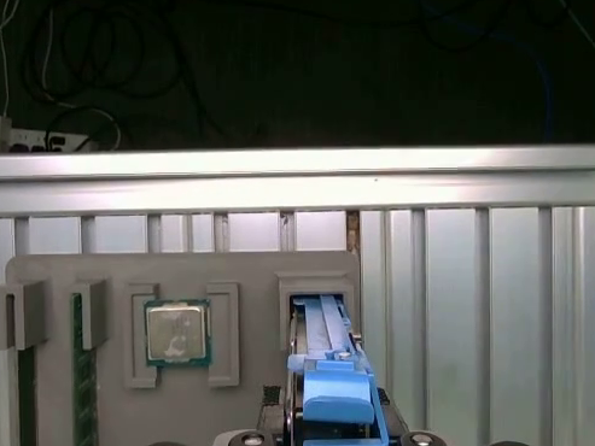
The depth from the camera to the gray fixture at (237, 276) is 27.8 centimeters.
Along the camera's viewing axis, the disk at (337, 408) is 12.1 centimeters out.
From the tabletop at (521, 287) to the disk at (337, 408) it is 21.5 centimeters.
